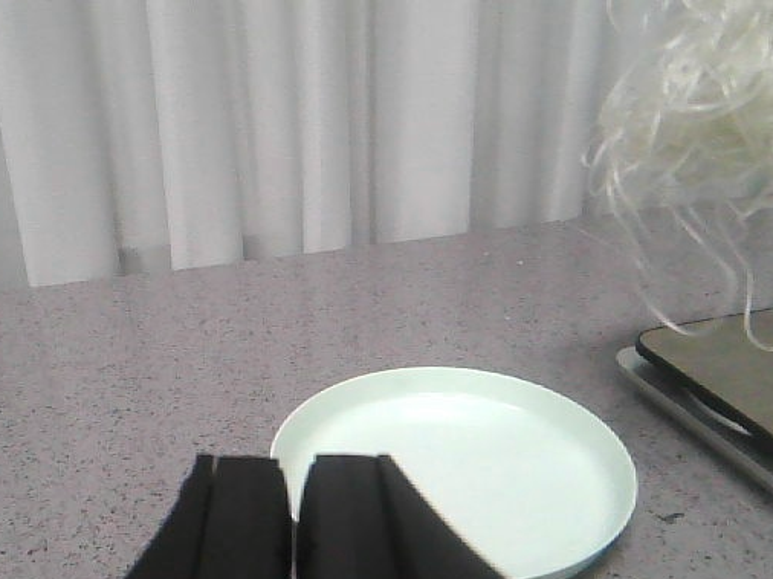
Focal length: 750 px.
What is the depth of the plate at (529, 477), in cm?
38.9
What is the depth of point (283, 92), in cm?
69.5
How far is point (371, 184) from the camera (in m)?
0.764
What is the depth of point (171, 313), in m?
0.623
